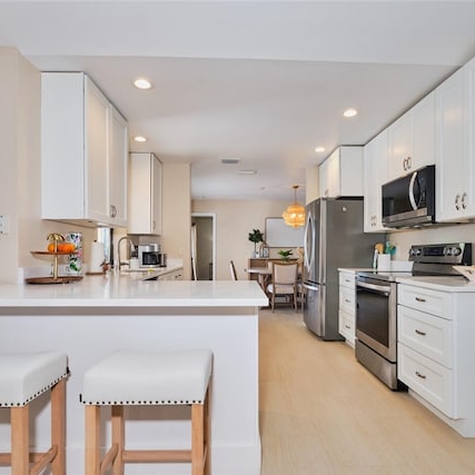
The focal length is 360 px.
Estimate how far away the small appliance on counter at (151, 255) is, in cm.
403.5
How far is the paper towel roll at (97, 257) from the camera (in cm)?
299.8
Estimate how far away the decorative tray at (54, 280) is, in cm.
210.2
